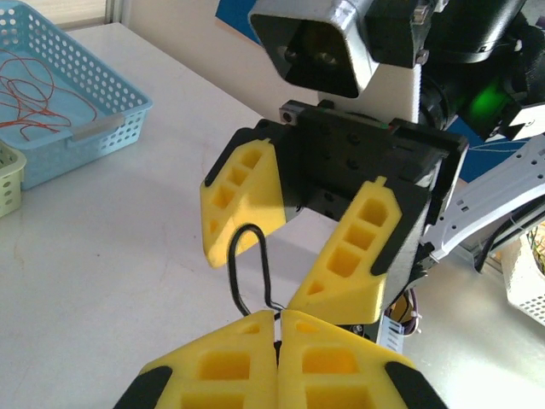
Question: Which is the more distant of the spot at pixel x=27, y=288 and the blue basket at x=102, y=127?
Answer: The blue basket at x=102, y=127

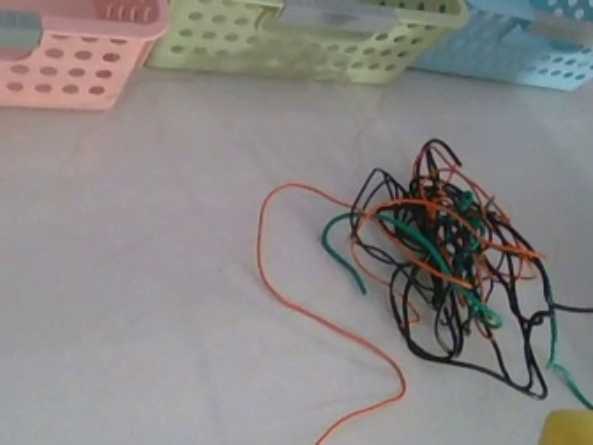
Question: Which is the more distant of the spot at pixel x=189, y=408 and the spot at pixel x=369, y=69?
Answer: The spot at pixel x=369, y=69

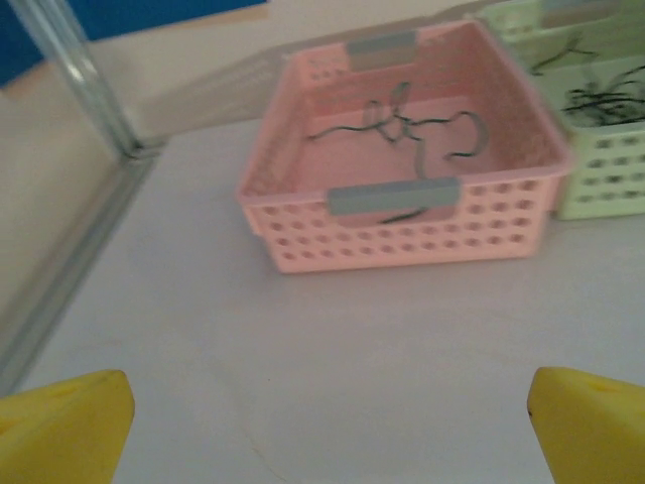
Question: Which is the more distant of the pink basket at x=403, y=237 and the spot at pixel x=179, y=459?
Answer: The pink basket at x=403, y=237

